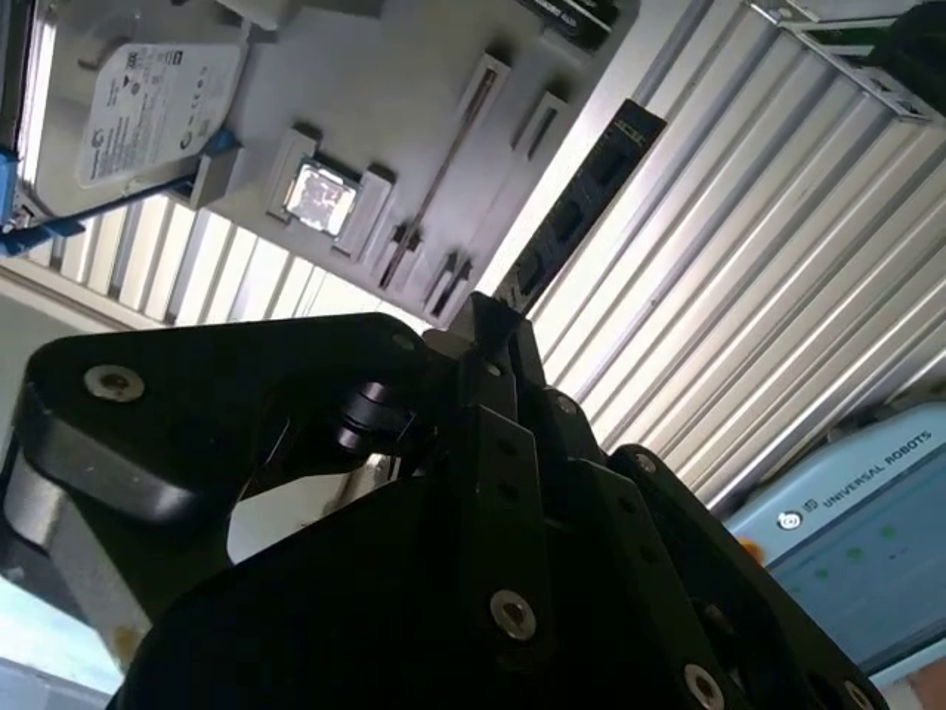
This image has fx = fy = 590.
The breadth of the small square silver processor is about 36 millimetres.
